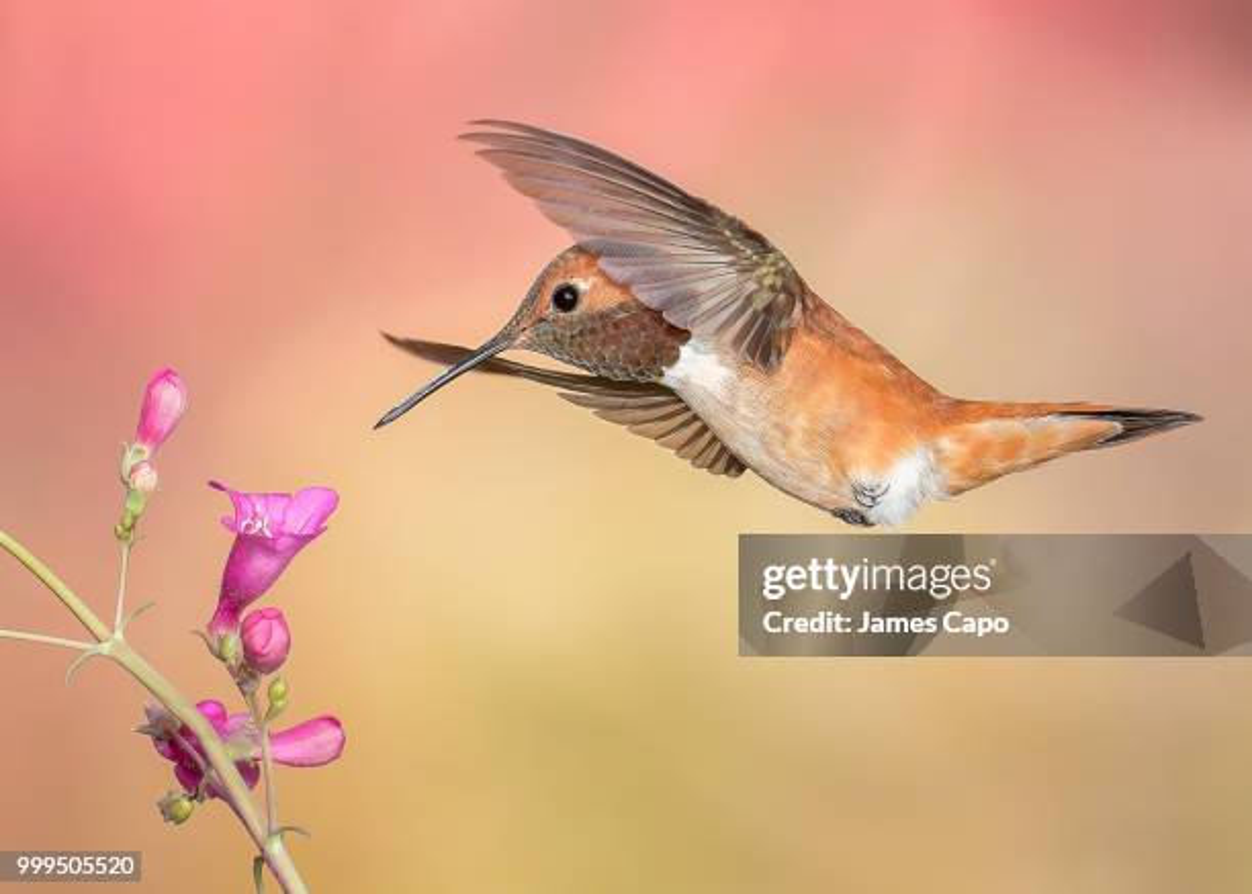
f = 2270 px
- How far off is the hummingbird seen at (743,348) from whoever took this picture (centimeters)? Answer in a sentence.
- I'd estimate 25.0 cm.
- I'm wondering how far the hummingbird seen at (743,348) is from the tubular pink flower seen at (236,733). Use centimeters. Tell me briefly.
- Just about 7.4 cm.
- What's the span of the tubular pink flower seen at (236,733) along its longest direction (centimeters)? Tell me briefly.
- Probably 1.8 cm.
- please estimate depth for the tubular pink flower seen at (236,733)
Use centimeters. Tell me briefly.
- Close to 20.9 cm.
